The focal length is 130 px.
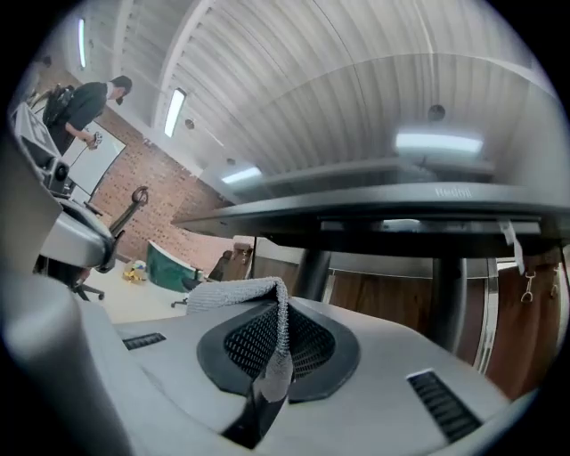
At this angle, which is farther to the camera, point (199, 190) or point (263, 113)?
point (199, 190)

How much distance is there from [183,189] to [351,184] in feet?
12.746

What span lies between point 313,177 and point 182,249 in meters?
3.419

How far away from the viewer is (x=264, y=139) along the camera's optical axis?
2.200 meters

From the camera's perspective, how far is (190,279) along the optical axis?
1790 mm

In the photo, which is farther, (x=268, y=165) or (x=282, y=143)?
(x=268, y=165)

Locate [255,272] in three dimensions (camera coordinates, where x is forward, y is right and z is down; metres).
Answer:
(0.548, -0.129, 0.201)

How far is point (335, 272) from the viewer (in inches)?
13.10

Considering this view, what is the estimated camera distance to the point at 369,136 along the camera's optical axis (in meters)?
1.621

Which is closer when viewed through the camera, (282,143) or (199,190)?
(282,143)

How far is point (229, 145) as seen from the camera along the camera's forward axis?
2.470 m

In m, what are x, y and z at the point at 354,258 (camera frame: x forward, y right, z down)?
(0.313, 0.177, 0.083)

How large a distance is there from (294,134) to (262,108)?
67.5 centimetres

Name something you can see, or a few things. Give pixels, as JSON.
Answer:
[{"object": "grey cloth", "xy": [233, 294]}]

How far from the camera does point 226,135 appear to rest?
2249 millimetres

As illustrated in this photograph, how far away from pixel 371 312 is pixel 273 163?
9.629ft

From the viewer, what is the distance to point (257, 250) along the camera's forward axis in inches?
23.74

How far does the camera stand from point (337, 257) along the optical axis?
1.135 ft
